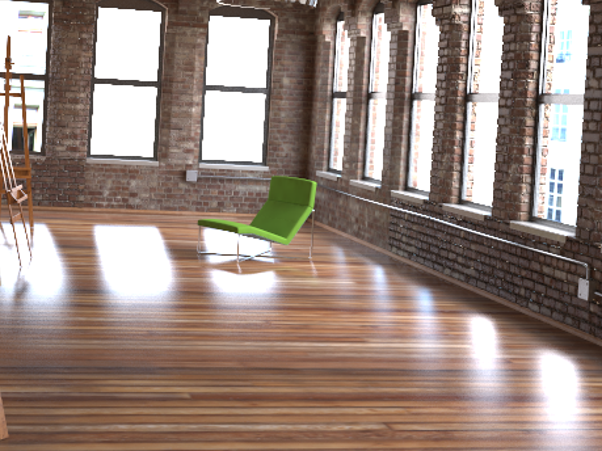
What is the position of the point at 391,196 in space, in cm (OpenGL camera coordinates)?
(96, 32, -1243)

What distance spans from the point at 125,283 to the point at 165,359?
8.92ft

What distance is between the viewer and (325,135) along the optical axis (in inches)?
600

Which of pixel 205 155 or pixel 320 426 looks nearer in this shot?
pixel 320 426

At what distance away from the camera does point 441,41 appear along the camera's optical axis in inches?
440

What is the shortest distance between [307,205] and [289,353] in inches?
175

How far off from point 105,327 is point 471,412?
2.67 meters

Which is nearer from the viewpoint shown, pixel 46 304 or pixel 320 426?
pixel 320 426

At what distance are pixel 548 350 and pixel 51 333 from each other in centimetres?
326

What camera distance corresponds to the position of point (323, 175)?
1494 centimetres

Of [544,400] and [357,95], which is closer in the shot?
[544,400]

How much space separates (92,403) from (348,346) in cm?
222

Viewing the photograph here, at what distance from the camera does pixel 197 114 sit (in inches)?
605

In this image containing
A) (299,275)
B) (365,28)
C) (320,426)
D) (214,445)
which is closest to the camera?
(214,445)

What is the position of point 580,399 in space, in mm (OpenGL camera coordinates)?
(1537, -950, -6584)

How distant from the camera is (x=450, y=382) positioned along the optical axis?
6780 millimetres

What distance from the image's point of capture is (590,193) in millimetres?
8364

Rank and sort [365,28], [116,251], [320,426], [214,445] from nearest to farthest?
[214,445], [320,426], [116,251], [365,28]

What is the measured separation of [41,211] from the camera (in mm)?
14626

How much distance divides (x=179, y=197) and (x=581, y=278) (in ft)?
26.0

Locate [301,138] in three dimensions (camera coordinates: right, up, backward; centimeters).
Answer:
(0, 118, -1571)

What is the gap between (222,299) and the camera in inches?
356

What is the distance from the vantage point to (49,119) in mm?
14890
